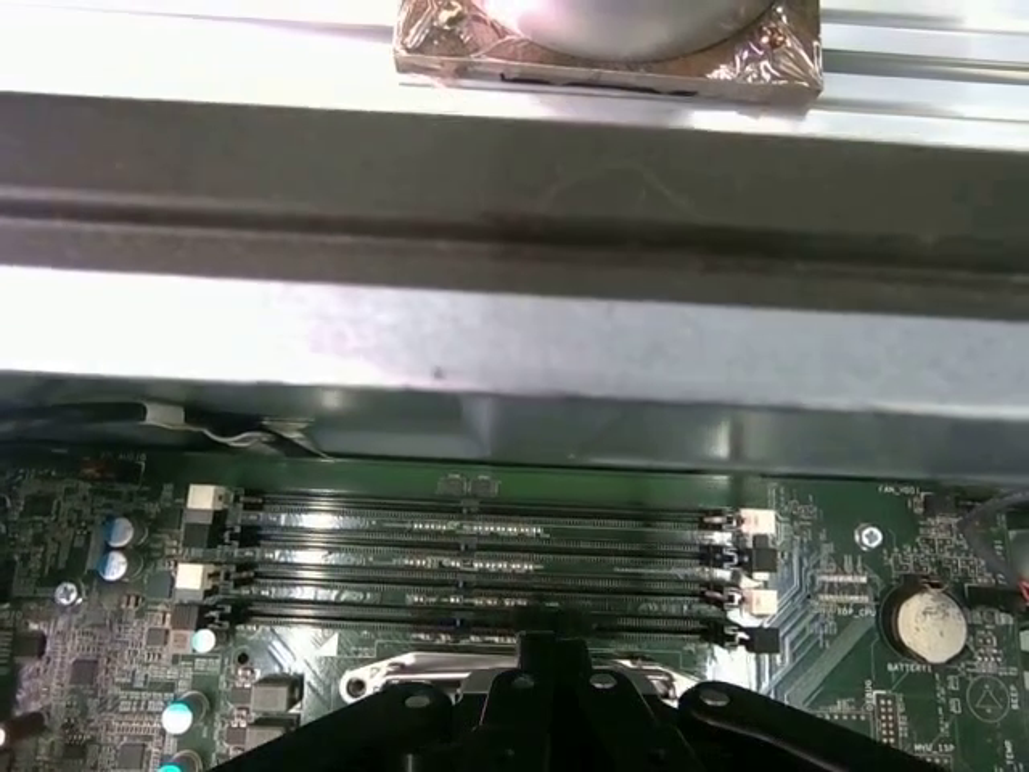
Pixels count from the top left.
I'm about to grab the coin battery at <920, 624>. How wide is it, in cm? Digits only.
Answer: 2.1
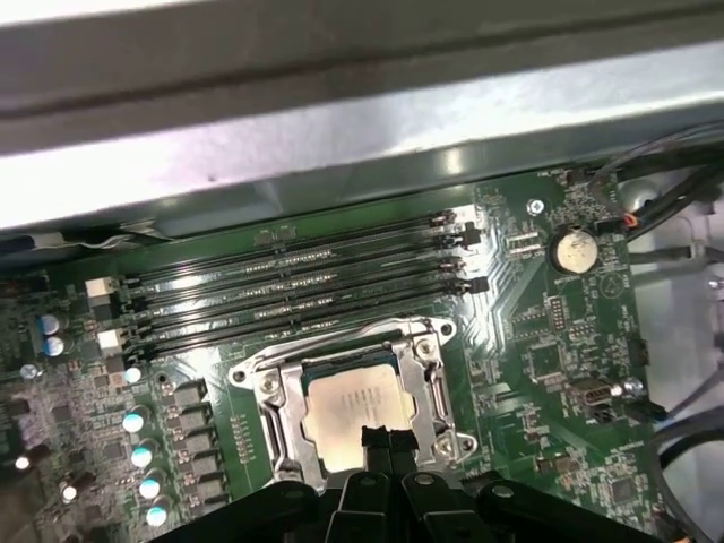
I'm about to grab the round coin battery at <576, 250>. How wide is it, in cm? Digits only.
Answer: 2.3
